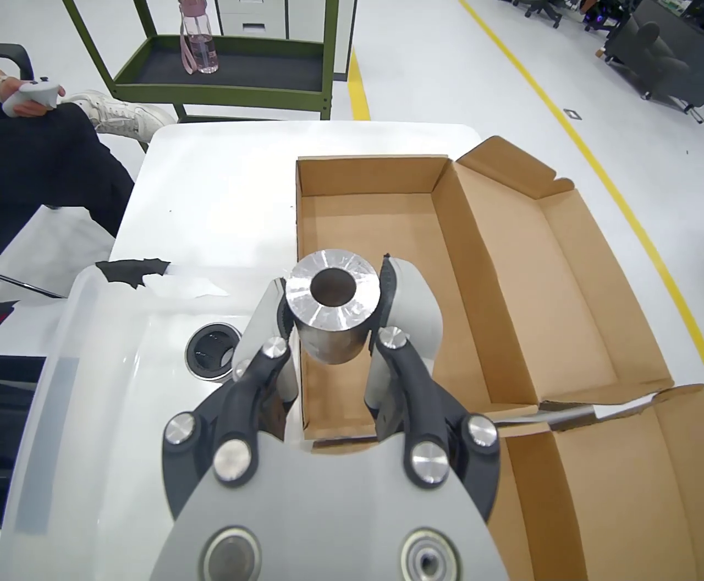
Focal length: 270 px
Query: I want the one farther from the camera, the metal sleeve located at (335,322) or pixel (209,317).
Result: pixel (209,317)
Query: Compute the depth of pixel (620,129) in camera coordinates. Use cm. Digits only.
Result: 156
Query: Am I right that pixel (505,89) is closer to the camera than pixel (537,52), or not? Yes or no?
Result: Yes
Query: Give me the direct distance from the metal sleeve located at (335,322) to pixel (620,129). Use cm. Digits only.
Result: 254
